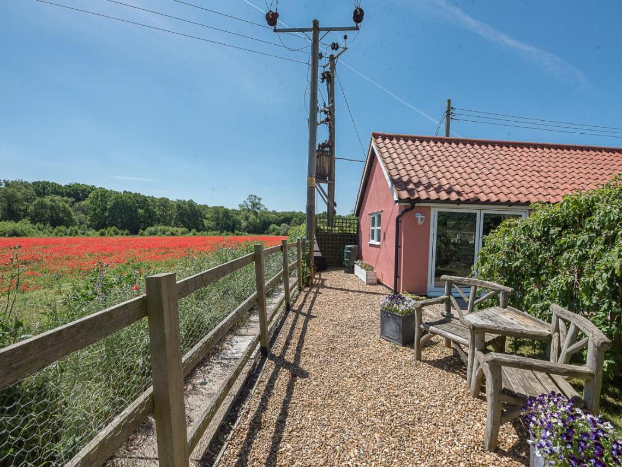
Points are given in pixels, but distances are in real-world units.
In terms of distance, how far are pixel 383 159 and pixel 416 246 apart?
8.73ft

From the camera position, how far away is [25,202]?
48.6 m

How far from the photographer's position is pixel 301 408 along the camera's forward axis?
2.77m

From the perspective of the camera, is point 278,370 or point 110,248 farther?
point 110,248

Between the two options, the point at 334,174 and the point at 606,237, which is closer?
the point at 606,237

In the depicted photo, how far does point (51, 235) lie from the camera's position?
32.3m

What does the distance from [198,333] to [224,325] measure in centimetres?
108

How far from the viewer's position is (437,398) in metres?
2.86

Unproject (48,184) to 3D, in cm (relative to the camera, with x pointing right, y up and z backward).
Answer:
(-6159, 1160, -7082)

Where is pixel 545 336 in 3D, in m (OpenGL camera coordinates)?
(2.26, -0.99, -2.65)

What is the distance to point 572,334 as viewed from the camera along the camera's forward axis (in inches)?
93.9

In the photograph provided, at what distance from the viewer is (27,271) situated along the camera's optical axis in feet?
26.7

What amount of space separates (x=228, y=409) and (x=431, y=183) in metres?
6.57

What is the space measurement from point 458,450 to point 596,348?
1.28m

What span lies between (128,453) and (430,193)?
677 cm

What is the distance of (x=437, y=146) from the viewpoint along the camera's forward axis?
29.9 feet

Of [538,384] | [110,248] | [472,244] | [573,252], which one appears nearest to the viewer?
[538,384]

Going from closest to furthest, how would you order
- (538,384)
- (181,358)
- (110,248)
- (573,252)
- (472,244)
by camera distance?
(181,358), (538,384), (573,252), (472,244), (110,248)

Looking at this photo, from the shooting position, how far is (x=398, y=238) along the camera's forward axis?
7099 millimetres

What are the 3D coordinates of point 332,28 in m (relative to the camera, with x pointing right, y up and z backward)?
(0.63, 5.68, -7.93)

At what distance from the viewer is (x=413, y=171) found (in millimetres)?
7619

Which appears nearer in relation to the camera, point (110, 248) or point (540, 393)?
point (540, 393)

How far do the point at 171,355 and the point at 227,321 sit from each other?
1230mm
